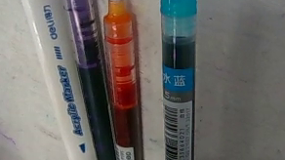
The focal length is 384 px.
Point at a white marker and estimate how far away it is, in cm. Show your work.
Position in the image: (54, 91)
Edge pixels: (43, 76), (76, 67)
Span in pixels = sqrt((76 - 43)^2 + (76 - 67)^2) = 34 px
Real span: about 1.3 cm
Depth = focal length * real span / span in pixels = 384 * 1.3 / 34 = 14.7 cm
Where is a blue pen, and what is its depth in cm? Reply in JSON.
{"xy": [178, 82], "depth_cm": 11.7}
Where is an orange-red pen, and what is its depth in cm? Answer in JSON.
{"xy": [123, 82], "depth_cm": 13.6}
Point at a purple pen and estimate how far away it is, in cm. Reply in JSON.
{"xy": [84, 61], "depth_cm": 13.8}
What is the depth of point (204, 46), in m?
0.124
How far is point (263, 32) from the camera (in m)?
0.114
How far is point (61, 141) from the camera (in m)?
0.183
